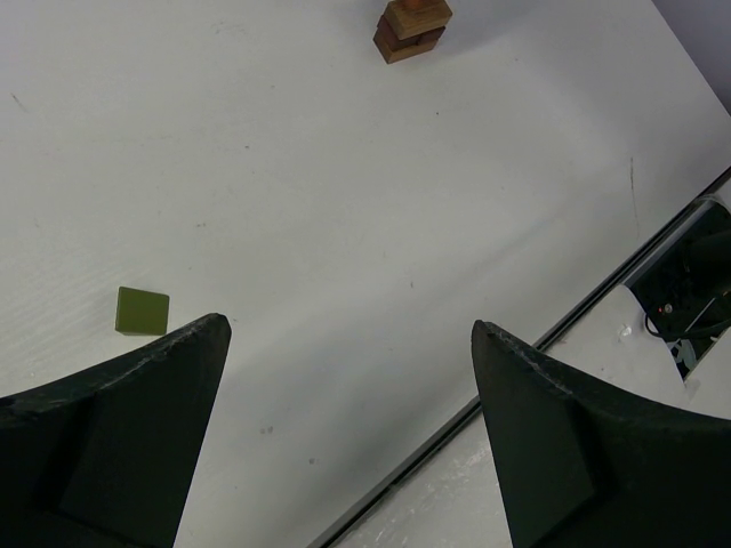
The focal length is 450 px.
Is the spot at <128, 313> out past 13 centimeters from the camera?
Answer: Yes.
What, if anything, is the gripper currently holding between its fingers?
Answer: The gripper is not holding anything between its fingers.
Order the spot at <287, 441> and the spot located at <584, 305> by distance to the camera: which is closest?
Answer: The spot at <287, 441>.
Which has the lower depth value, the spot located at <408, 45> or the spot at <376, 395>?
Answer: The spot at <376, 395>.
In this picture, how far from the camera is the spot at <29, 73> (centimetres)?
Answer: 32.5 centimeters.
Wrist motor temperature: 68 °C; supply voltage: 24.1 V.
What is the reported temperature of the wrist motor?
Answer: The wrist motor temperature is reported as 68 °C.
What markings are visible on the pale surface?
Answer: Small dark specks and scratches.
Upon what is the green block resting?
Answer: On the white surface.
